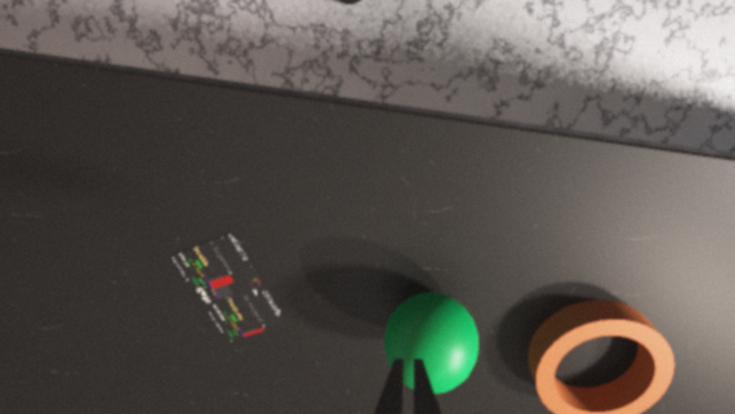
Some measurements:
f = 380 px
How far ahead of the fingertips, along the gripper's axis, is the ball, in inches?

2.8 inches.

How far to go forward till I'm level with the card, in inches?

5.1 inches.

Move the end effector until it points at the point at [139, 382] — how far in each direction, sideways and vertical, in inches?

Left: 9.5 inches, down: 5.8 inches.

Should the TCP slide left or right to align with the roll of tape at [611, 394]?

Right.

